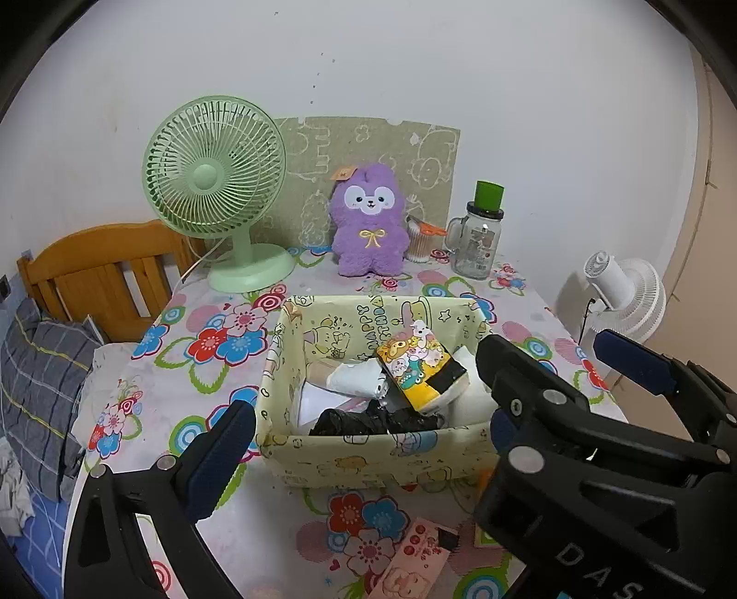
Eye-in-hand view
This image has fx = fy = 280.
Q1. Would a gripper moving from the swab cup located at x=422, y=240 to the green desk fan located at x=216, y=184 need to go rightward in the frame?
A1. No

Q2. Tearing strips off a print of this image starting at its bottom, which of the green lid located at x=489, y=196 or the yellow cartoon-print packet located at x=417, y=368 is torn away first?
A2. The yellow cartoon-print packet

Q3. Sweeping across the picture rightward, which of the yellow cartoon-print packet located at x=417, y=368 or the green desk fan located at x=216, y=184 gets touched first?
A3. The green desk fan

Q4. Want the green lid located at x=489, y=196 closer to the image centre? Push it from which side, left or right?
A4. Right

